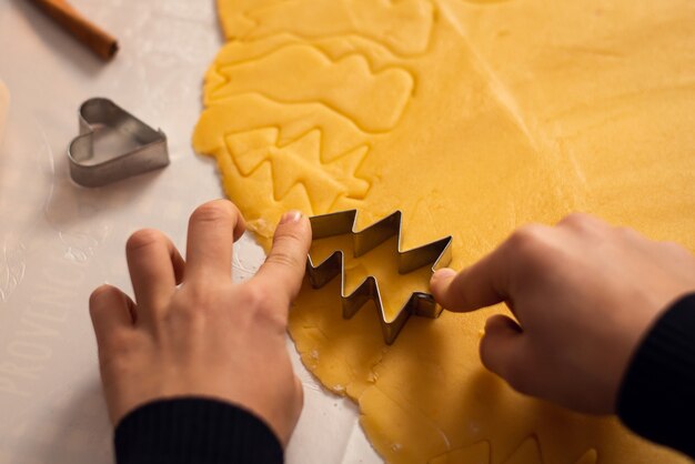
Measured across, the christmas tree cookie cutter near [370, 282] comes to 0.049 m.
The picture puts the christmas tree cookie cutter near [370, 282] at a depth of 0.443 m.
